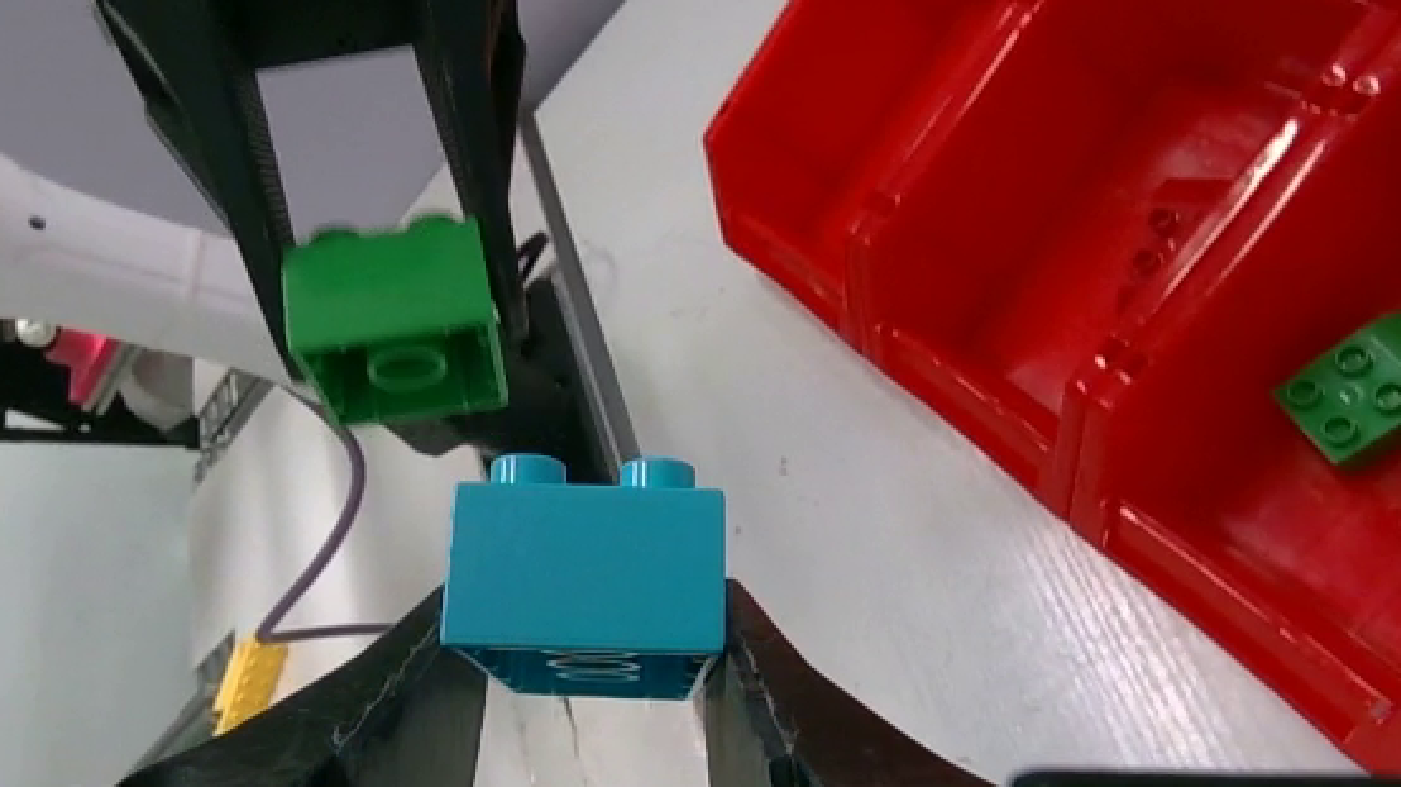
Was the camera aimed too far left to have the green lego near (390, 312) centred? Answer in JSON.
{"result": "no"}
Reading the image line by line, starting at the top like a page of text, which of the green lego near (390, 312) or the teal-blue lego near (587, 588) comes earlier? Answer in JSON.
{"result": "the green lego"}
When the green lego near (390, 312) is dragged toward the photo's centre, which side of it leads, left or right? Answer in JSON.
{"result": "right"}
